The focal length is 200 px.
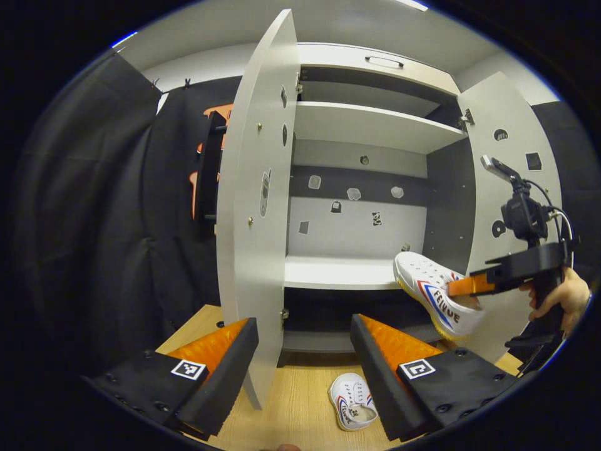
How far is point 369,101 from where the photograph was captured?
0.506 metres

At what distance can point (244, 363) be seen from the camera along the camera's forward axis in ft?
0.303

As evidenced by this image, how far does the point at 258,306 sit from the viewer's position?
185mm

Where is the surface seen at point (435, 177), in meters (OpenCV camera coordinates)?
(0.408, -0.167, 0.491)

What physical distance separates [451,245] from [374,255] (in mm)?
236

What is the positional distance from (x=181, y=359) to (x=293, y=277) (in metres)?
0.319

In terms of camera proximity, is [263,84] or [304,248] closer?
[263,84]

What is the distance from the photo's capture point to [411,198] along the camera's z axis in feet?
1.811

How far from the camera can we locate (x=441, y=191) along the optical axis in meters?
0.457

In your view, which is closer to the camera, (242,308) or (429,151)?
(242,308)

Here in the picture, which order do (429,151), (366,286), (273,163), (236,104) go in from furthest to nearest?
(429,151)
(366,286)
(273,163)
(236,104)

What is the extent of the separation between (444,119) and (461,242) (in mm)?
405

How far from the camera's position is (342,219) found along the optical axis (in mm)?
567

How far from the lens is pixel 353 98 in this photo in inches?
19.78

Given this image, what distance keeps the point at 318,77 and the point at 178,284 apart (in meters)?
1.093

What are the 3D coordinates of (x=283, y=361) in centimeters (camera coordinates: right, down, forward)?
(-4.8, 40.8, 41.2)

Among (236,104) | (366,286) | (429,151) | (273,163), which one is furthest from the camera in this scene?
(429,151)

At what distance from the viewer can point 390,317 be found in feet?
1.638

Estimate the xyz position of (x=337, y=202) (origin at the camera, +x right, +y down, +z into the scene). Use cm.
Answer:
(10.7, -7.5, 56.4)

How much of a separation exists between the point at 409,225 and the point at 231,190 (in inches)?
22.83

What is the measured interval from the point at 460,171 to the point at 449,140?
0.103 metres

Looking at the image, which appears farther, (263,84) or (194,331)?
(194,331)

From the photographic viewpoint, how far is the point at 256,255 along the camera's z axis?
0.179 meters
